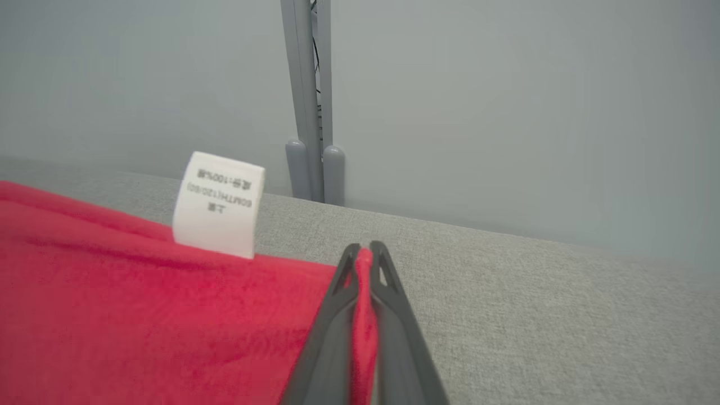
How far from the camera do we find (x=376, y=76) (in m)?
0.395

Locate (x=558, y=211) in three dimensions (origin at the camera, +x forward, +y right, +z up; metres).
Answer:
(0.483, 0.354, 0.022)

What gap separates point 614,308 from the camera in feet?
0.542

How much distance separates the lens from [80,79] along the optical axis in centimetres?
49.1

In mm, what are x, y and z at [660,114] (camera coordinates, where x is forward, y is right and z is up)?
(348, 402, 146)

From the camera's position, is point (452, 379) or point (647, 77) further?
point (647, 77)

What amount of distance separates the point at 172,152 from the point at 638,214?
0.880 m

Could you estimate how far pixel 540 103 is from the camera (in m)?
0.373

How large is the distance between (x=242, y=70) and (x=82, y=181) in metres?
0.293

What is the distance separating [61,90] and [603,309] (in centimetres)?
87.6

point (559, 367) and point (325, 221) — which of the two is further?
point (325, 221)

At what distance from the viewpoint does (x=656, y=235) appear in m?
0.470

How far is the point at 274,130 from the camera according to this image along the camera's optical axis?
0.492 metres

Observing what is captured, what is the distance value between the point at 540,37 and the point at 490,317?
0.357 metres

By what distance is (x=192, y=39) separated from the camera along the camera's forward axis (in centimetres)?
41.0

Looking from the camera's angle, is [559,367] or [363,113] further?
[363,113]

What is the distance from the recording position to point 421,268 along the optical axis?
177 millimetres
